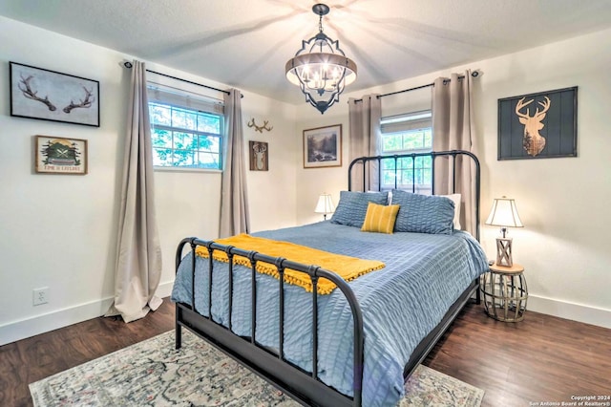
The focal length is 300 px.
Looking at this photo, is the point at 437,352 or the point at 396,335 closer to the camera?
the point at 396,335

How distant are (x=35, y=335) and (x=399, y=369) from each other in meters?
2.76

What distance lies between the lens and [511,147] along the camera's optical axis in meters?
2.79

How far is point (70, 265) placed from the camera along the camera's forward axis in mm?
2518

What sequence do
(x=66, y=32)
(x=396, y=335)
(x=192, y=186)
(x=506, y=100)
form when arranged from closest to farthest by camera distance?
(x=396, y=335)
(x=66, y=32)
(x=506, y=100)
(x=192, y=186)

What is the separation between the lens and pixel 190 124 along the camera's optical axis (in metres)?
3.35

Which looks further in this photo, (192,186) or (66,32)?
(192,186)

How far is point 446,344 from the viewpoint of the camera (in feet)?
7.07

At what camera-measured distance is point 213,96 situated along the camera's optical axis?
3.48 m

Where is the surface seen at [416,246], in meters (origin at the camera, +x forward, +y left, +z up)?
(2.10, -0.78, -0.30)

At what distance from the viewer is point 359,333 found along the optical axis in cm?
106

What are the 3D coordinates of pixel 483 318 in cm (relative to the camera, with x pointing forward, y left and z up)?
(258, -154, -99)

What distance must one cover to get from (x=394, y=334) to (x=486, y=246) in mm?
2273

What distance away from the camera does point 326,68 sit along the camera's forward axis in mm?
1874

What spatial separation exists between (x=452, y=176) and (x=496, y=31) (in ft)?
4.15

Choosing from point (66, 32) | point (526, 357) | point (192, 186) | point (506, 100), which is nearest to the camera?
point (526, 357)

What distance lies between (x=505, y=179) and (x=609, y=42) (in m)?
1.26

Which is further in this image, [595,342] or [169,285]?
[169,285]

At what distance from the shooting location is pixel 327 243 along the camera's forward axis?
2.22 meters

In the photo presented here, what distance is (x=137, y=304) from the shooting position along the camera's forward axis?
106 inches

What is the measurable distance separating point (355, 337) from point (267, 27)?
7.45ft

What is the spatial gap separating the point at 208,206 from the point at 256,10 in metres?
2.11

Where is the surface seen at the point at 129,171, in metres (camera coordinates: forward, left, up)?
(2.70, 1.59, 0.29)
